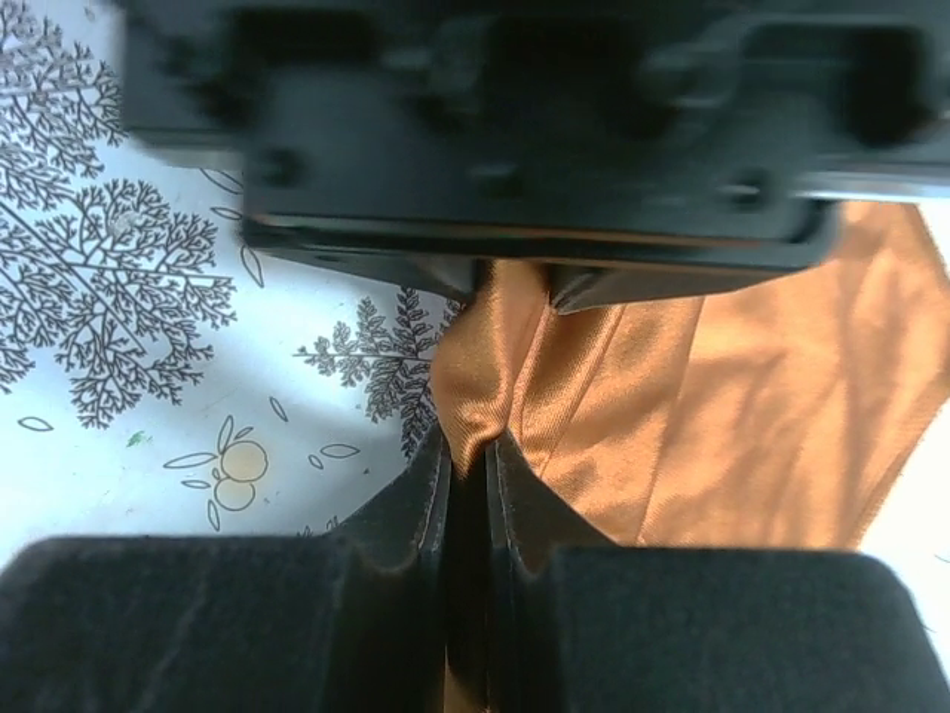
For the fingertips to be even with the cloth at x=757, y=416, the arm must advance 3.1 cm.
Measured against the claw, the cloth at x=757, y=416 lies right.
